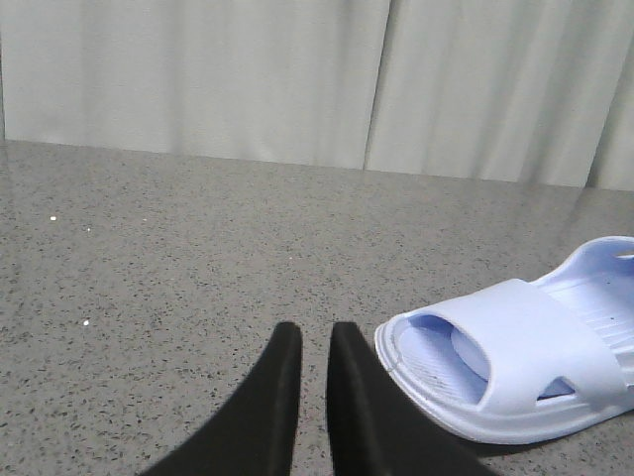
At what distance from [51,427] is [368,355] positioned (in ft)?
0.689

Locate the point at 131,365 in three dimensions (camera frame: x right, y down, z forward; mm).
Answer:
(-106, 84, 281)

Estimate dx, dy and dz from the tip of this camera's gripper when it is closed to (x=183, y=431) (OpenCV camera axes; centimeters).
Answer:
(-6.7, 7.4, 13.1)

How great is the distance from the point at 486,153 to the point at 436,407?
560 mm

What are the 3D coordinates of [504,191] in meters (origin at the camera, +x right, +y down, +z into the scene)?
(0.265, -0.037, 0.695)

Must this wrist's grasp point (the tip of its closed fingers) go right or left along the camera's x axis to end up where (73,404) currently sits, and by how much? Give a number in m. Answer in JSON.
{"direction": "left", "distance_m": 0.124}

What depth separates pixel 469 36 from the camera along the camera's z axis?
26.16 inches

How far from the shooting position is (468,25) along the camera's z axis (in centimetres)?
65.9

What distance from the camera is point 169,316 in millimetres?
325

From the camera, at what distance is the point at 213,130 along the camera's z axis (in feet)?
2.055

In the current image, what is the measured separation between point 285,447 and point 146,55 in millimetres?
564

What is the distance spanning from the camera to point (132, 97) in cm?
57.0

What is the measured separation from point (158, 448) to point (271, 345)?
17.5 centimetres

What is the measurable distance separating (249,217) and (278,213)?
3.5 cm

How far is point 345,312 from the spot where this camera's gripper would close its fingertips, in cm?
25.0

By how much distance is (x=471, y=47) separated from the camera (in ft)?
2.203

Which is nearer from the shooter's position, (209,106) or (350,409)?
(350,409)

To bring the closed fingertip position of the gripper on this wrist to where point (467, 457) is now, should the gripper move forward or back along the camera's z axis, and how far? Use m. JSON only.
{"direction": "back", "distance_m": 0.050}

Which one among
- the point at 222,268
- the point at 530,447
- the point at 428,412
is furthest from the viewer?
the point at 222,268

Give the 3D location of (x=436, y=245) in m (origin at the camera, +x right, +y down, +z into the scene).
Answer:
(0.120, 0.027, 0.494)

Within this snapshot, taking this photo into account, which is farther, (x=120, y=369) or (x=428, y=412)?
(x=120, y=369)

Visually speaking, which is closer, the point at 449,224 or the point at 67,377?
the point at 67,377

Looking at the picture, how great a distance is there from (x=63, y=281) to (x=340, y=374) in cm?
30.8

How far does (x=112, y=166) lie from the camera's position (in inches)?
21.27

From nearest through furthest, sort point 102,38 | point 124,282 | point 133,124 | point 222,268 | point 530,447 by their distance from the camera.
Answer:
point 530,447 < point 124,282 < point 222,268 < point 102,38 < point 133,124

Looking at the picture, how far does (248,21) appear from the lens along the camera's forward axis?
57.7cm

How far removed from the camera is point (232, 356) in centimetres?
30.1
